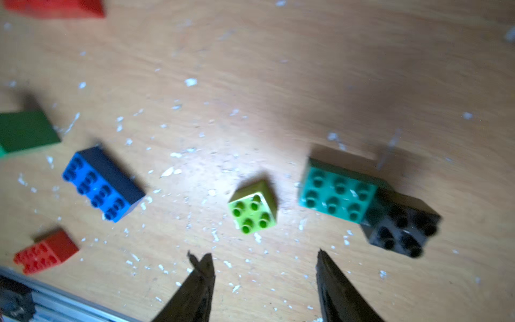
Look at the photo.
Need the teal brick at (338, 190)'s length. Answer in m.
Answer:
0.049 m
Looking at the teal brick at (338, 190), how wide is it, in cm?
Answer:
3.4 cm
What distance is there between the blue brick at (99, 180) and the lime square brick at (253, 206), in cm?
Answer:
14.2 cm
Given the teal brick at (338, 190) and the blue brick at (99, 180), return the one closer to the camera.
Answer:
the teal brick
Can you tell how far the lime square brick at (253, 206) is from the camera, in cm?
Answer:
14.3 cm
